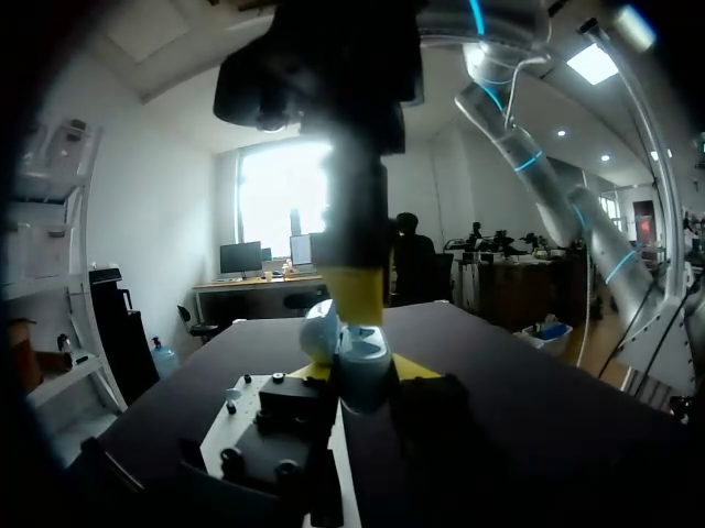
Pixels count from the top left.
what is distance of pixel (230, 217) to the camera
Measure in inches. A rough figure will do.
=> About 101 in from the camera.
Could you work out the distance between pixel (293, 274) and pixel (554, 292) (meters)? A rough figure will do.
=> Roughly 2.40 m.
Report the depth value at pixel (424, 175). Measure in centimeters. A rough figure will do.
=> Pixel (424, 175) sits about 280 cm away.
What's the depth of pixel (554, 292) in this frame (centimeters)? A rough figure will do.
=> Roughly 135 cm.
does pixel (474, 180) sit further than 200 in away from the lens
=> No
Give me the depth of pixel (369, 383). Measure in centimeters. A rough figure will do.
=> Roughly 10 cm.
